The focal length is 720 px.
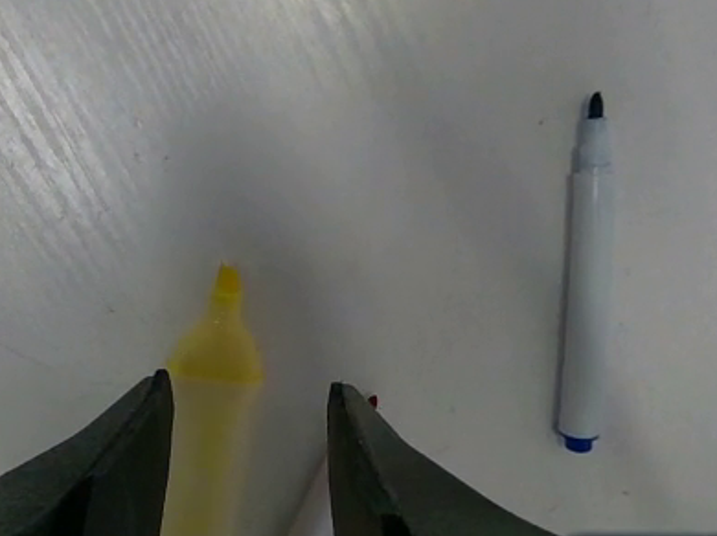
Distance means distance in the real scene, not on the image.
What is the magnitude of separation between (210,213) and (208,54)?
35mm

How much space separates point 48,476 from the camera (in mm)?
86

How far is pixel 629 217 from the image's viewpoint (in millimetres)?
185

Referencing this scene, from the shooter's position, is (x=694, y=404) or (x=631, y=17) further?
(x=694, y=404)

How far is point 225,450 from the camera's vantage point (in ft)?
0.587

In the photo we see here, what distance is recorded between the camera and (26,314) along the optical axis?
165mm

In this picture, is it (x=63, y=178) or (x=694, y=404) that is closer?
(x=63, y=178)

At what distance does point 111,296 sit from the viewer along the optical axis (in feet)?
0.549

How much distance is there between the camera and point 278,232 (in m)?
0.170

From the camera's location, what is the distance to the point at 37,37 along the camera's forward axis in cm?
15.1

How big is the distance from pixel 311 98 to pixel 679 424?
5.20 inches

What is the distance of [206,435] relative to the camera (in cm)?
17.7

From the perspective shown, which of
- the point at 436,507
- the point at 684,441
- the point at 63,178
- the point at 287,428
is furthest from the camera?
the point at 684,441

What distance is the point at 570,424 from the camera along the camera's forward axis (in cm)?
18.9

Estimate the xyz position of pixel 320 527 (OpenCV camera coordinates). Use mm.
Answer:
(-10, 71, 192)

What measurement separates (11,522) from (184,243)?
103mm

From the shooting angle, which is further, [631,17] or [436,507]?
[631,17]

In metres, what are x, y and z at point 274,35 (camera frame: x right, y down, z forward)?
(-0.019, -0.051, 0.160)

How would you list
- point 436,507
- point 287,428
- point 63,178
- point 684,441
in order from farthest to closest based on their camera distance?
point 684,441
point 287,428
point 63,178
point 436,507

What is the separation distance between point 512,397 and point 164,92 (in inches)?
4.54

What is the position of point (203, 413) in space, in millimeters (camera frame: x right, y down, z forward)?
(-39, 36, 175)

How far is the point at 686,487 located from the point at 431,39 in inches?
5.58

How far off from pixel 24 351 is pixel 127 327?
2.6 centimetres
